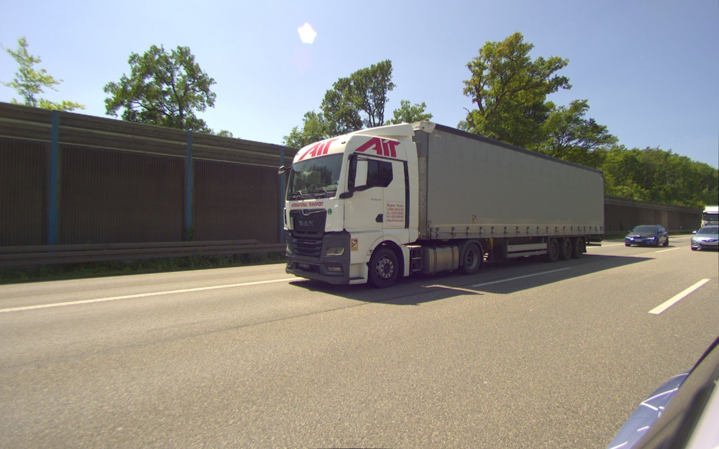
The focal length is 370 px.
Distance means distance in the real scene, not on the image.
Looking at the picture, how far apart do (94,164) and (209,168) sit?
3.75m

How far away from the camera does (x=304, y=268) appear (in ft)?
29.6

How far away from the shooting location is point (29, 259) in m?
10.1

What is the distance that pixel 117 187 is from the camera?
12676 mm

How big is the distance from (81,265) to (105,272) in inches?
26.5

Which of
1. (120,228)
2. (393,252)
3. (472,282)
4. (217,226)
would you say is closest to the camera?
(393,252)

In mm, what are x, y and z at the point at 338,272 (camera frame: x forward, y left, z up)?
(8049, 354, -1084)

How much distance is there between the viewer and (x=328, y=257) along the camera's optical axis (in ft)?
27.0

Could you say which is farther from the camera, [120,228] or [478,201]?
[120,228]

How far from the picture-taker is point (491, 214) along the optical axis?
11.4 metres

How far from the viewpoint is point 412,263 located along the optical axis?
30.2 feet

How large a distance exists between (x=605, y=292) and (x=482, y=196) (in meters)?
4.11

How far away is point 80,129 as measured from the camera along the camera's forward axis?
12157 mm

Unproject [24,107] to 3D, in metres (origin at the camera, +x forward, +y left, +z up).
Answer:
(11.27, 10.03, 3.30)

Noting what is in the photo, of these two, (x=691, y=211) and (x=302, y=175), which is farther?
(x=691, y=211)

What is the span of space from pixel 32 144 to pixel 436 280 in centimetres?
1256

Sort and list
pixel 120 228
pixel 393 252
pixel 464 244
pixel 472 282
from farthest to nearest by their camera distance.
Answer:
pixel 120 228
pixel 464 244
pixel 472 282
pixel 393 252

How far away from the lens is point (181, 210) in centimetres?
1395

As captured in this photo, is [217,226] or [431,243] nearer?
[431,243]

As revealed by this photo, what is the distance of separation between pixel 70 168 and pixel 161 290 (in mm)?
6735

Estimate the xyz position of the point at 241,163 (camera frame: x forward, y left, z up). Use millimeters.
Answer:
(15623, 4763, 2306)

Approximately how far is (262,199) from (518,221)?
33.5ft

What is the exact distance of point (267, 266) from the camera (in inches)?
514
